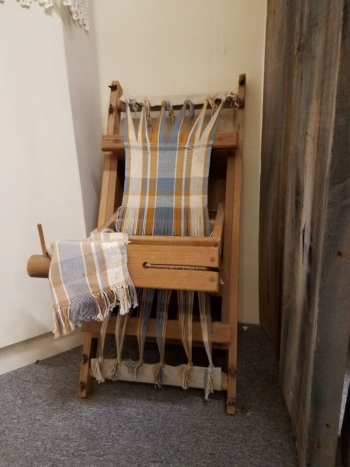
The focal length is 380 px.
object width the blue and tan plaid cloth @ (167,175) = 22.6 cm.
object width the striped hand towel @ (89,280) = 21.1 cm.
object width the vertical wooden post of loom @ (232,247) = 3.8 cm.
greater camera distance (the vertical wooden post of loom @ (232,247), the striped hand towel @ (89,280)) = The vertical wooden post of loom.
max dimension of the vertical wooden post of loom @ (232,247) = 89.8 cm.
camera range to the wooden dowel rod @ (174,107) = 110.2 cm.
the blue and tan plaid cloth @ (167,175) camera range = 104.0 cm.
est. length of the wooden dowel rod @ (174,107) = 33.8 cm.
